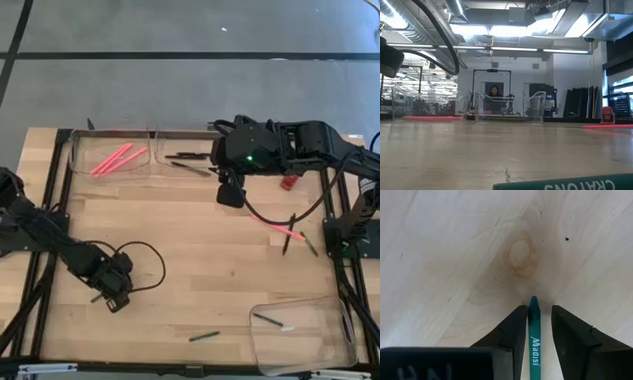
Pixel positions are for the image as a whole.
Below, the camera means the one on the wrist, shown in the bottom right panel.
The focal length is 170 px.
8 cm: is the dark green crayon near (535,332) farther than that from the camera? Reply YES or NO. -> YES
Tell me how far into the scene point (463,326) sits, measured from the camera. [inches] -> around 4.4 in
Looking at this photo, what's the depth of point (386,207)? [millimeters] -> around 89 mm
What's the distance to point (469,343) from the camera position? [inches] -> around 4.5 in
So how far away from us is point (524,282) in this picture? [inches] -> around 4.0 in
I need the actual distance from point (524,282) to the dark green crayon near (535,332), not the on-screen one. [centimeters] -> around 3.4 cm
